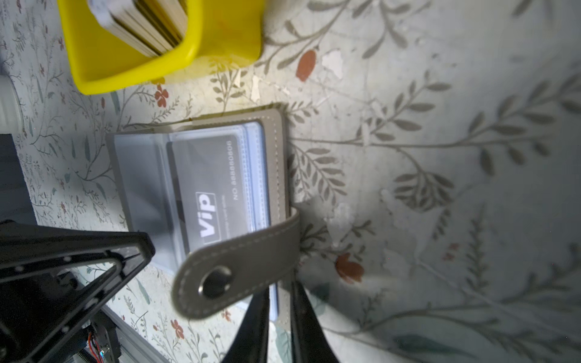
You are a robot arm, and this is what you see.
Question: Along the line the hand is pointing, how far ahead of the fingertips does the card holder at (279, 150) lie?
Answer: 2.2 cm.

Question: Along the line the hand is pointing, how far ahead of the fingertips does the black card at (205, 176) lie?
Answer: 3.6 cm.

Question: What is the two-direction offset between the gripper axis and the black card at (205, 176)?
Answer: Left: 3.9 cm, up: 3.9 cm.

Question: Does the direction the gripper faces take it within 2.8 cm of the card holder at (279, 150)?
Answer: No.

